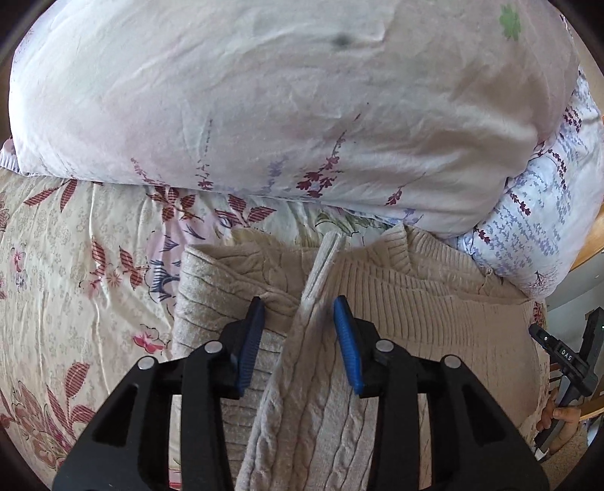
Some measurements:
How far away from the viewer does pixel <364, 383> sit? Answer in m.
0.062 meters
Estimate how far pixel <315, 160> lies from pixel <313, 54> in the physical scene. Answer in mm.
55 millimeters
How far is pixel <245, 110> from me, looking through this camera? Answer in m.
0.079 meters
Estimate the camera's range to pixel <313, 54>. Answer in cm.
6.1 centimeters
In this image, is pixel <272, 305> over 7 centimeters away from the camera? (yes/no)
yes
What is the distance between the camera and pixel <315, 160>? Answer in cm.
11.0 centimeters
